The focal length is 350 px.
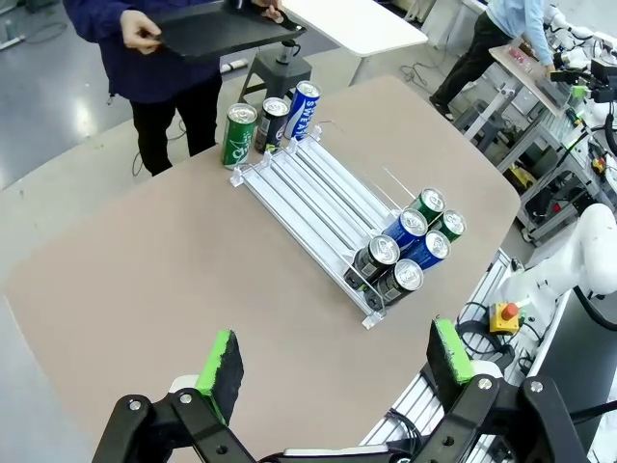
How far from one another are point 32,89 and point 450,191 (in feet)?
8.433

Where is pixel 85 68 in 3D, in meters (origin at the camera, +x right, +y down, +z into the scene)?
(-1.620, -1.261, 1.850)

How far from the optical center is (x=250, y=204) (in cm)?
64.7

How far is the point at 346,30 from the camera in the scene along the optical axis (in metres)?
1.052

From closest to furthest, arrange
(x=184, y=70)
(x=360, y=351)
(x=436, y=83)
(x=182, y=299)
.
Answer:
(x=182, y=299), (x=360, y=351), (x=184, y=70), (x=436, y=83)

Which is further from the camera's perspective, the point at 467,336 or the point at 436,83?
the point at 436,83

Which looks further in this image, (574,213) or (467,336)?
(574,213)

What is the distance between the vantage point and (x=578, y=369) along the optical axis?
82.2 cm

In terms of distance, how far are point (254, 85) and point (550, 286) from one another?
185.7 cm

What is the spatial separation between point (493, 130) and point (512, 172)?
0.334 meters

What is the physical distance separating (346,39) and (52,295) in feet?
3.608

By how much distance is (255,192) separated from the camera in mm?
659

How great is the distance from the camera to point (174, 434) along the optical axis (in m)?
0.093

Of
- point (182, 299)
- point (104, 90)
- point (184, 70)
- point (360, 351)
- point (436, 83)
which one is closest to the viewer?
point (182, 299)

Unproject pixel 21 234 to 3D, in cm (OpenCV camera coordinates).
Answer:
(-143.8, -6.2, 127.6)

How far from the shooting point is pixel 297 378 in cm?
53.0

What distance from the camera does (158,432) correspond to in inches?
3.49

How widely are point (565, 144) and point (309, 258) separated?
205.1cm

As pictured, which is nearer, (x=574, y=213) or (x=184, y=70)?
(x=184, y=70)

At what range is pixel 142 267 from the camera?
0.530 metres

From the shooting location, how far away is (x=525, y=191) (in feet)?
7.279

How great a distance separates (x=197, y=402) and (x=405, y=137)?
910 mm

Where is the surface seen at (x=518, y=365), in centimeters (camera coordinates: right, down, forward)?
(57.6, 33.3, 83.1)
